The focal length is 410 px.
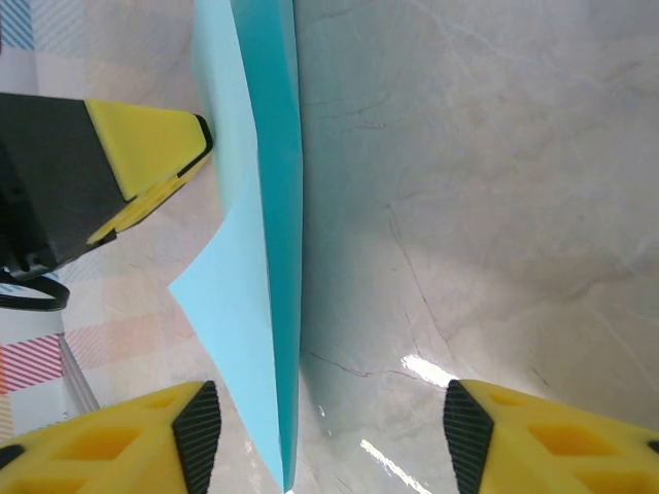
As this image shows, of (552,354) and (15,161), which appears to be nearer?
(552,354)

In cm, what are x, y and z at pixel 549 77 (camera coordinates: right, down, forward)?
(4.8, -3.7, 8.6)

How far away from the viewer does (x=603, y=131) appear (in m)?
0.08

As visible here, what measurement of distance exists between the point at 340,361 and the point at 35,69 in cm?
60.6

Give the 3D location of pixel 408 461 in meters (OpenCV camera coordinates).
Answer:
(0.027, 0.069, 0.129)

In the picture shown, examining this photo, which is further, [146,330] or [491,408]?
[146,330]

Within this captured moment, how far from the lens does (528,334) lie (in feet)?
0.31

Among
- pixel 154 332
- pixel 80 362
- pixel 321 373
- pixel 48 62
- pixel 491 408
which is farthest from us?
pixel 80 362

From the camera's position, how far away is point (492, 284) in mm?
101

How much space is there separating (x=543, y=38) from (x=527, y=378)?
0.253 feet

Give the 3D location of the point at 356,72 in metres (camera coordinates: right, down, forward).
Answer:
(0.010, -0.055, 0.125)

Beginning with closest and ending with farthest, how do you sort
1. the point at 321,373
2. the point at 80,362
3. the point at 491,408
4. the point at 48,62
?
1. the point at 491,408
2. the point at 321,373
3. the point at 48,62
4. the point at 80,362

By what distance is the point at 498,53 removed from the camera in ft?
0.30

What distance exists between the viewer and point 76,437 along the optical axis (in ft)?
0.22

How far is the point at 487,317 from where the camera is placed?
0.10m

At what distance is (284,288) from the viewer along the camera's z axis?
13.3 centimetres

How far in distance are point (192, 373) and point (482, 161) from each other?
0.728ft

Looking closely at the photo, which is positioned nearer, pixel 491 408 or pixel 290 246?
pixel 491 408

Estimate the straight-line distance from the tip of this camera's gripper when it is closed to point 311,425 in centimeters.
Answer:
8.2

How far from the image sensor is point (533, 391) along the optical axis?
0.317ft

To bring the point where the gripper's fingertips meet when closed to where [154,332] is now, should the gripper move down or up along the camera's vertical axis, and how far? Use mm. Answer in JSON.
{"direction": "down", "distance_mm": 27}

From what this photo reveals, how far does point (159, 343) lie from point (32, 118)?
0.20 metres

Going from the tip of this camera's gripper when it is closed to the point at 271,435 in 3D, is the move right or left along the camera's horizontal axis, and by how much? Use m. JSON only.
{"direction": "left", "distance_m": 0.020}

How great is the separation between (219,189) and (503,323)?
13.9 centimetres

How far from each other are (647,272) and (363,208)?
0.07m

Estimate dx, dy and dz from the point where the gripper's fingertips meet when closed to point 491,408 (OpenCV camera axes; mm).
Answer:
(29, -6, -19)

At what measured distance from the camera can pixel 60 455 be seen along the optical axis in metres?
0.06
